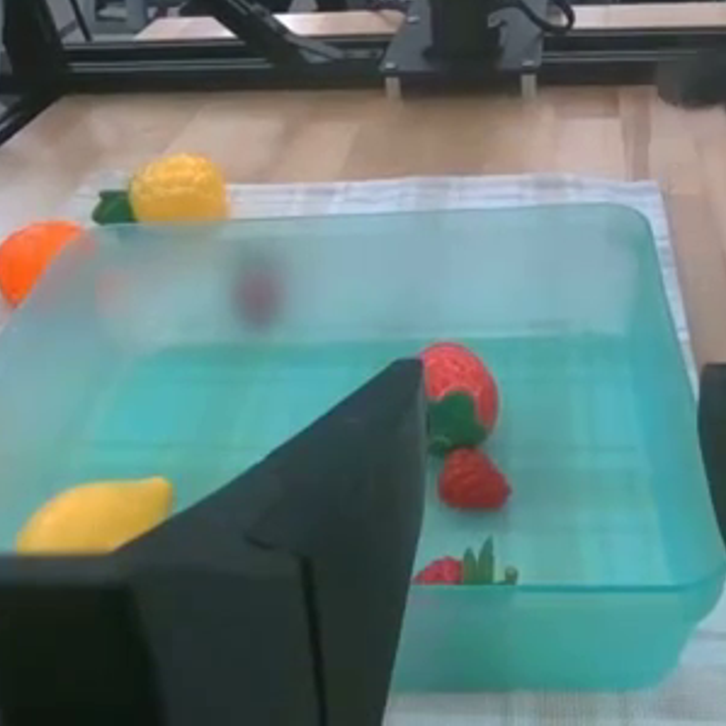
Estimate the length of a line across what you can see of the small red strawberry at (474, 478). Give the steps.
Real size ≈ 2.4 cm
Endpoints: (440, 478), (506, 478)
Apparent size = 506 - 440 = 66 px
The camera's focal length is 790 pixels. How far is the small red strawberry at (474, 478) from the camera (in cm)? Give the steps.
Distance = focal length × real size / apparent size = 790 × 2.4 / 66 = 28.7 cm
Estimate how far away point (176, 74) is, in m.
0.65
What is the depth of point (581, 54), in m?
0.63
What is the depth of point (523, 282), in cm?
37.2
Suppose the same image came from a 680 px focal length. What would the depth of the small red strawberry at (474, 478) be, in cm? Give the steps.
Distance = focal length × real size / apparent size = 680 × 2.4 / 66 = 24.7 cm
